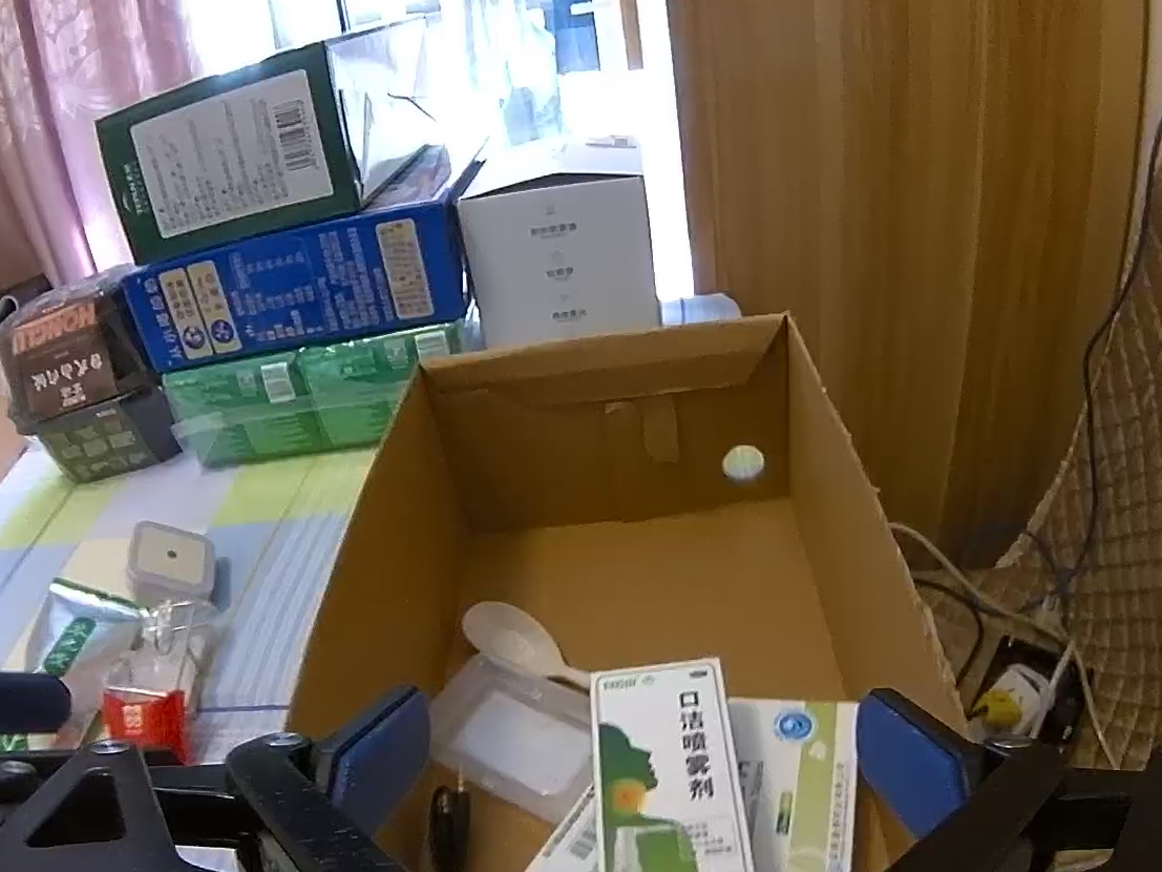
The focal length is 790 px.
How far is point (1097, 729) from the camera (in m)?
0.66
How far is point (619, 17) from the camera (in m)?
0.90
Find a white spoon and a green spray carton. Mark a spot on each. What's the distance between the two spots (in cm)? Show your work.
White spoon: pixel (515, 641), depth ≈ 40.4 cm
Green spray carton: pixel (673, 793), depth ≈ 27.7 cm
Gap across the image ≈ 8.5 cm
Depth gap = 40.4 − 27.7 = 12.7 cm
Total distance = √(gap across the image² + depth gap²) = √(8.5² + 12.7²) = 15.3 cm
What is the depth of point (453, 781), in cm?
34.9
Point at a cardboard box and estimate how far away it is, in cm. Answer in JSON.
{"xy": [605, 436], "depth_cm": 45.0}
